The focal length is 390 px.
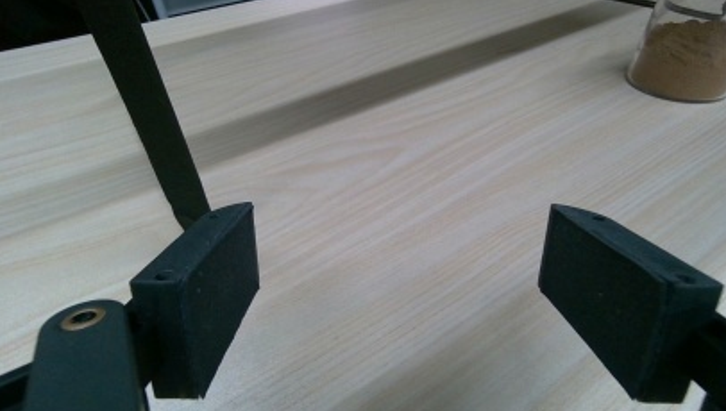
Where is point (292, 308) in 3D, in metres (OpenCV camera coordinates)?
(-0.022, 0.032, 0.121)

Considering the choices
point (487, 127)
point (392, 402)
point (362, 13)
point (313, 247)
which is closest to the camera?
point (392, 402)

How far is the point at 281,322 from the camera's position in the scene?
117 mm

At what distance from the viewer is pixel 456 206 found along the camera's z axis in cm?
15.2

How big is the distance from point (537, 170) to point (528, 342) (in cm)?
8.3

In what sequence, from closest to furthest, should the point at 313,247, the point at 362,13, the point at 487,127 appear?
the point at 313,247, the point at 487,127, the point at 362,13

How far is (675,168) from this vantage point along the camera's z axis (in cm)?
16.5

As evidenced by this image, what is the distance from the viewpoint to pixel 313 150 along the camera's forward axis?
18.2 centimetres

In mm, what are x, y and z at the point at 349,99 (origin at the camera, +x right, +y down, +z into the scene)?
(-8, -60, 218)

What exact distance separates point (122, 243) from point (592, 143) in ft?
0.675

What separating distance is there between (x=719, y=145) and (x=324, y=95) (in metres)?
0.196

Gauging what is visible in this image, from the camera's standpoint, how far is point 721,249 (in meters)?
0.133

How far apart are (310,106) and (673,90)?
19.6 cm

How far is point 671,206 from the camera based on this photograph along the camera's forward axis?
0.149 meters

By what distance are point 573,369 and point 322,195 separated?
0.104 metres

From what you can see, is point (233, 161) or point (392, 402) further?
point (233, 161)

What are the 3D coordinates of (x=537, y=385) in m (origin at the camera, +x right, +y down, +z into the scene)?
(0.046, 0.047, 0.101)

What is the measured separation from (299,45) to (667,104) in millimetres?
232

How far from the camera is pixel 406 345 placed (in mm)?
110

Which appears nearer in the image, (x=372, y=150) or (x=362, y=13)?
(x=372, y=150)

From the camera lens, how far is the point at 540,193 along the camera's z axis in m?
0.155

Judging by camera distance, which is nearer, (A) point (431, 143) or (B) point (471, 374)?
(B) point (471, 374)

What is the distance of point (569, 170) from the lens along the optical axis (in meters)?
0.166
